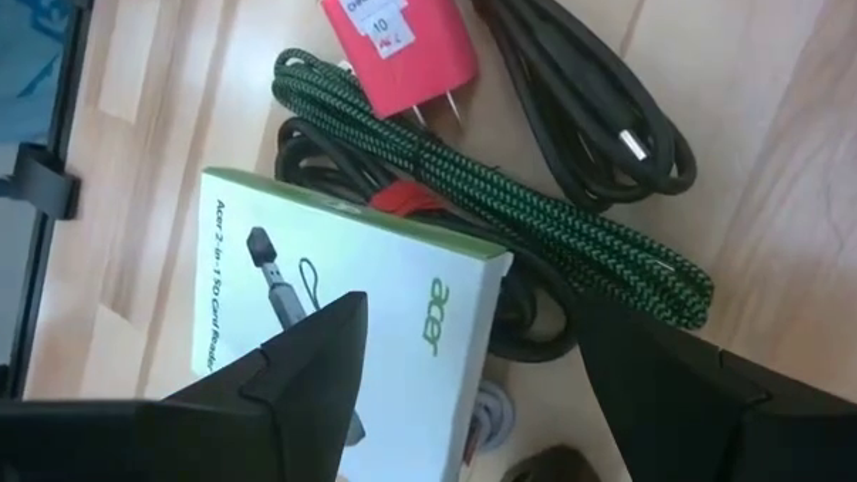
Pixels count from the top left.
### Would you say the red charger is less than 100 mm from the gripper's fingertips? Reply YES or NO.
YES.

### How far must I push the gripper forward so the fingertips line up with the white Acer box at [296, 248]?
About 37 mm.

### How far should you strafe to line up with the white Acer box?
Left by 52 mm.

